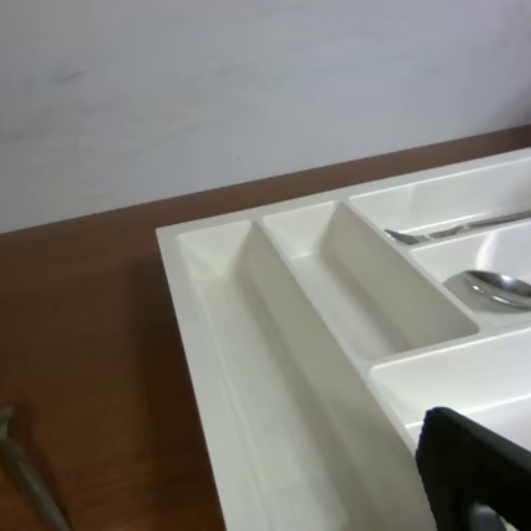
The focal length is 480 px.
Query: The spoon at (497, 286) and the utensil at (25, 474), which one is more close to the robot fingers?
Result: The utensil.
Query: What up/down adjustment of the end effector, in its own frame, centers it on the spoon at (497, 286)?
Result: Down: 10.1 cm.
